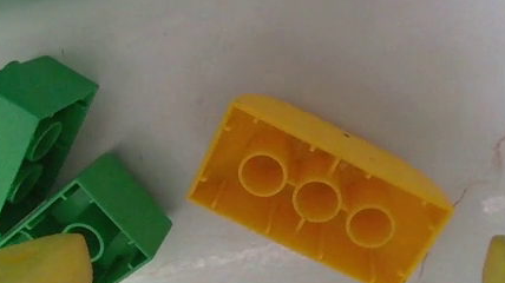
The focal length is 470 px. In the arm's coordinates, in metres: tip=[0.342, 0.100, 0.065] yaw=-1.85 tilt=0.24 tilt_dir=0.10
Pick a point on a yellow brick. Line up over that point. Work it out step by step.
Yellow brick: at (320, 192)
Spot straight below the gripper: (298, 196)
Error right in the picture ≈ 0.006 m
Error up in the picture ≈ -0.002 m
Picture right, in the arm's axes = (cos(yaw), sin(yaw)) = (cos(-1.85), sin(-1.85)) = (-0.276, -0.961)
Picture up, in the arm's axes = (-sin(yaw), cos(yaw)) = (0.961, -0.276)
Move = error right × picture right + error up × picture up = 0.006 × (-0.276, -0.961) + (-0.002) × (0.961, -0.276) = (-0.004, -0.005) m
Goal = tip + move = (0.342, 0.100) + (-0.004, -0.005) = (0.338, 0.095) m
Distance to move = √((-0.004)² + (-0.005)²) = 0.006 m
Lined up before the move (within 0.02 m)? 0.006 < 0.02, so yes
